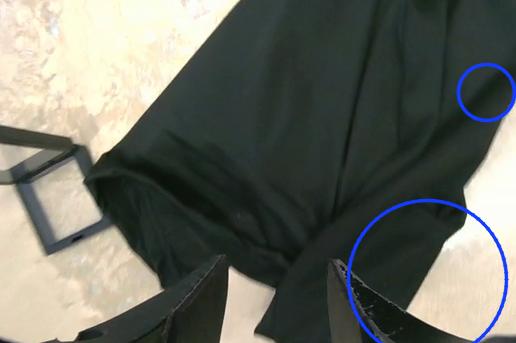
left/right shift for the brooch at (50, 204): Left by 7.7 in.
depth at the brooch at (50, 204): 11.5 in.
